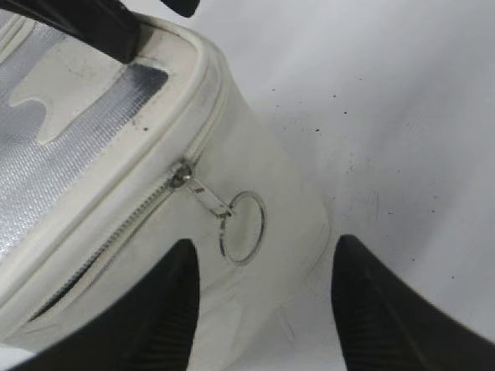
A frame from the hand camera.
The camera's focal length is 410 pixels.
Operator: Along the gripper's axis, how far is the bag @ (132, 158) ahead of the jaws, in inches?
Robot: 0.9 in.
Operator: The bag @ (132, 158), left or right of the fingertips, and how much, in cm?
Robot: Left: 4.1 cm.
